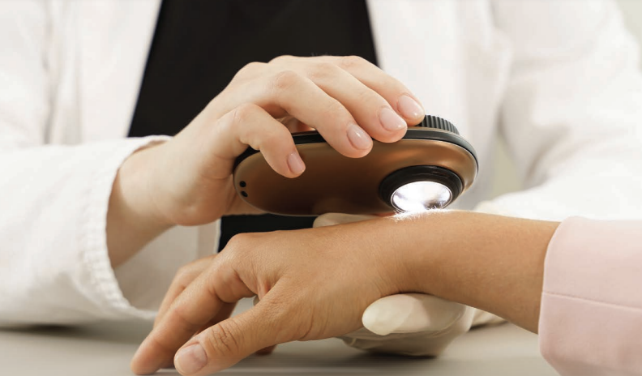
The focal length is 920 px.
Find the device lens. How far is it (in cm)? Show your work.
Pixel: (421, 196)
Opposite edges: (390, 200), (451, 194)
Apparent size = √((451 - 390)² + (200 - 194)²) = 61 px
True size ≈ 3.0 cm
Depth = focal length · true size / apparent size = 920 · 3.0 / 61 = 45.2 cm
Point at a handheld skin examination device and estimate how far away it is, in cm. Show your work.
Pixel: (365, 177)
Opposite edges: (236, 189), (477, 162)
Apparent size = √((477 - 236)² + (189 - 162)²) = 243 px
True size ≈ 11.6 cm
Depth = focal length · true size / apparent size = 920 · 11.6 / 243 = 43.9 cm
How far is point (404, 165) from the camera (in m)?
0.429
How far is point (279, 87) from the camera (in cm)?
45.4
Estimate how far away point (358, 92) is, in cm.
44.0
